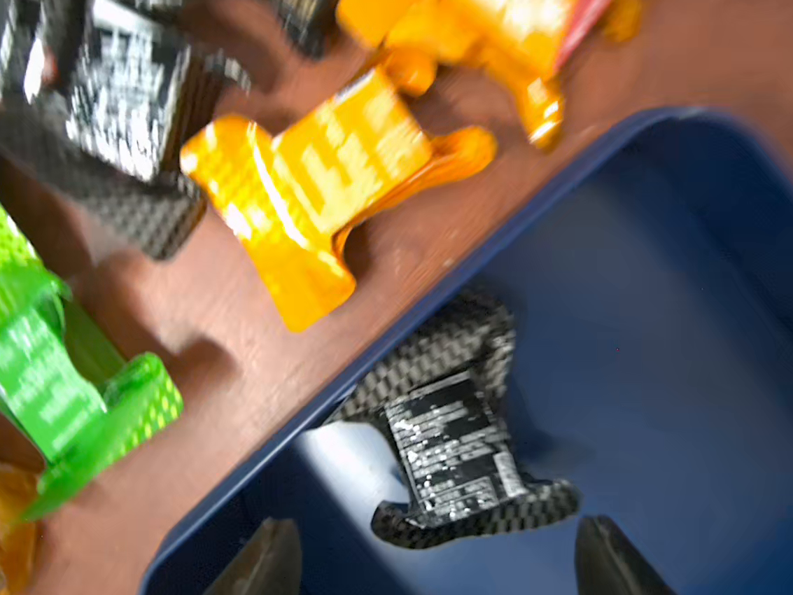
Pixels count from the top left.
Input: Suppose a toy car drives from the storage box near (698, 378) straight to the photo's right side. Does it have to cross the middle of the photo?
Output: no
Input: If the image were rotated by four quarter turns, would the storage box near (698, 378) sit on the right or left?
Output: right
